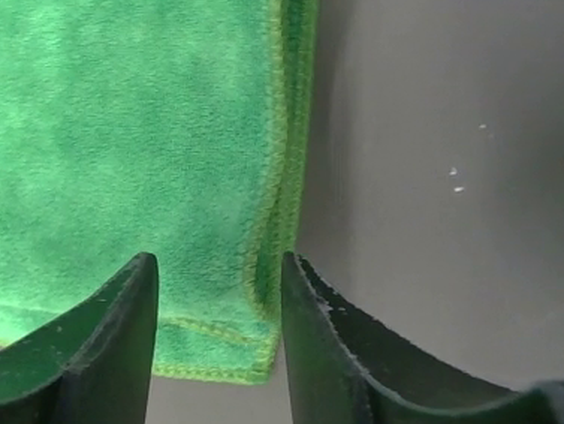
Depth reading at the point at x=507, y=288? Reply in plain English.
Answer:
The camera depth at the point at x=507, y=288 is 7.1 in.
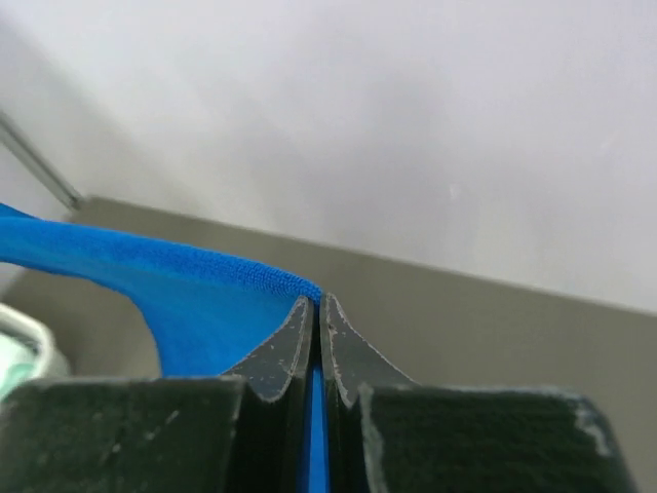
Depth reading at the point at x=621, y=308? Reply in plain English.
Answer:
The camera depth at the point at x=621, y=308 is 21.3 in.
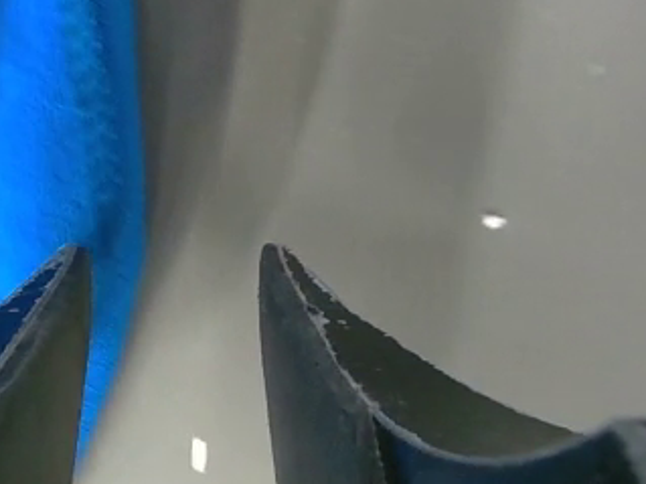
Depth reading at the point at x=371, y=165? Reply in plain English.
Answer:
The camera depth at the point at x=371, y=165 is 6.6 in.
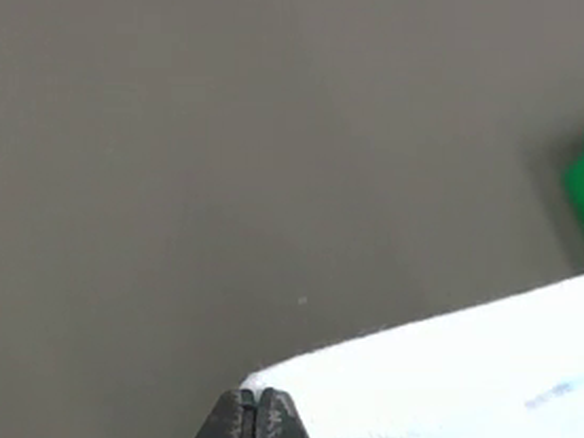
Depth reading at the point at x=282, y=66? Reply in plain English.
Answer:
The camera depth at the point at x=282, y=66 is 24.2 in.
